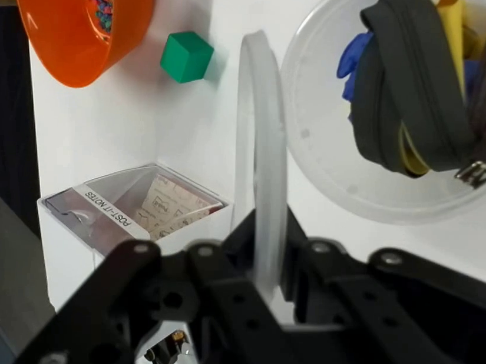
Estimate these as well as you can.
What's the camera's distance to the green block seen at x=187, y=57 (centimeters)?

34.6

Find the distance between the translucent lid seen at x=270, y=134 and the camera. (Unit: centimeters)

13.2

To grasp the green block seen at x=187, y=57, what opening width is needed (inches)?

1.6

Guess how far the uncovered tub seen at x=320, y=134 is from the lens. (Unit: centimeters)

23.6

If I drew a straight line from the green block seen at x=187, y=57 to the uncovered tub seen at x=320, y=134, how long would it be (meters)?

0.150

